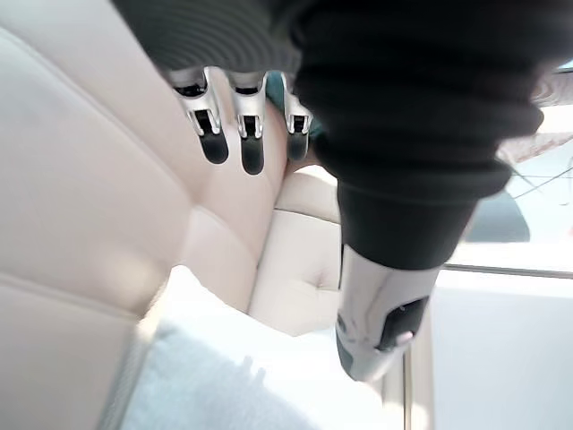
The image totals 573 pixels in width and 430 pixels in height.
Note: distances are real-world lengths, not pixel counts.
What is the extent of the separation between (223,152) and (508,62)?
0.145 m

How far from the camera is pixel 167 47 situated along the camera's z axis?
2.67 inches

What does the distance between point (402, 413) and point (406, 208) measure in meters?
0.741

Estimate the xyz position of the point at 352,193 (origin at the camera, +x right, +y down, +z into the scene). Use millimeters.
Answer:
(15, -7, 68)

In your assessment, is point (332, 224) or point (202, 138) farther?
point (332, 224)

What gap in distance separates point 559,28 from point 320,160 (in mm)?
48

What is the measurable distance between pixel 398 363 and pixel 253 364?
0.490 meters

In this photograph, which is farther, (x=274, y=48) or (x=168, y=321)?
(x=168, y=321)

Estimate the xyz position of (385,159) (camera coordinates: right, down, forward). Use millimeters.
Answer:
(20, -14, 59)

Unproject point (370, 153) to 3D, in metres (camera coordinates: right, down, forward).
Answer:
(0.017, -0.015, 0.060)

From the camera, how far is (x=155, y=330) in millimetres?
313

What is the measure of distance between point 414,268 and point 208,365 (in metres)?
0.310

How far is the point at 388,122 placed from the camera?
0.182ft

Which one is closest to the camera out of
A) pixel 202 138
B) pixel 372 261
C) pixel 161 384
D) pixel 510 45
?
pixel 510 45

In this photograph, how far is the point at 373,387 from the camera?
0.647 meters

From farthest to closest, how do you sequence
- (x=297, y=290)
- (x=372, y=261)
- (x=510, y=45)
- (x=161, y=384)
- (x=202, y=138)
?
(x=297, y=290)
(x=161, y=384)
(x=202, y=138)
(x=372, y=261)
(x=510, y=45)

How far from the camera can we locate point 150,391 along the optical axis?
0.288 meters

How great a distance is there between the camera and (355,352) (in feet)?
0.294

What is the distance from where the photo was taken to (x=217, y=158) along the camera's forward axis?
16.6 cm

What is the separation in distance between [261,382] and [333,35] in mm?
359

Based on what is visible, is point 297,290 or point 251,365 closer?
point 251,365

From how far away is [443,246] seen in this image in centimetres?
6.8

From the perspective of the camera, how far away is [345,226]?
3.00 inches
